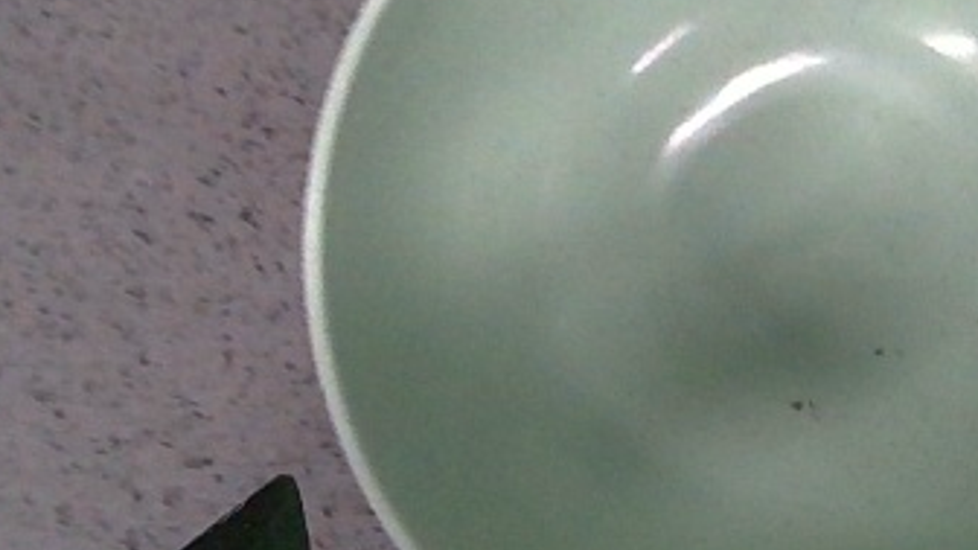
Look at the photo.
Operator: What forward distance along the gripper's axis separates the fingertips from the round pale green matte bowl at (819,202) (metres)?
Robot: 0.096 m ahead.
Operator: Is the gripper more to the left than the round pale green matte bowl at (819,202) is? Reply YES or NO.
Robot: YES.
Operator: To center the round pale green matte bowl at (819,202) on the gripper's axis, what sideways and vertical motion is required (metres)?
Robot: Go 0.018 m to the right and 0.021 m down.
